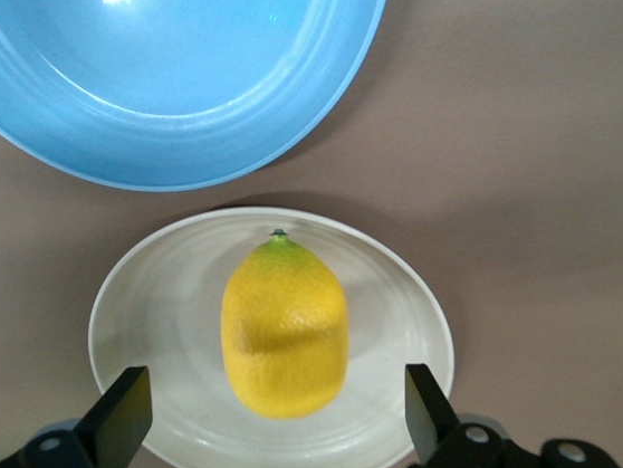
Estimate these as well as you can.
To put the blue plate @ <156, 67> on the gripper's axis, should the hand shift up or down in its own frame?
up
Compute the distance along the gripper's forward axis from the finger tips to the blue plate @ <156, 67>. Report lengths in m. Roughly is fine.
around 0.03 m
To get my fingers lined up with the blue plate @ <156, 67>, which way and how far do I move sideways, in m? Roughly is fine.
0.05 m to the left
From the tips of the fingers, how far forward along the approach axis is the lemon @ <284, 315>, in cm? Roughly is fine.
around 2 cm
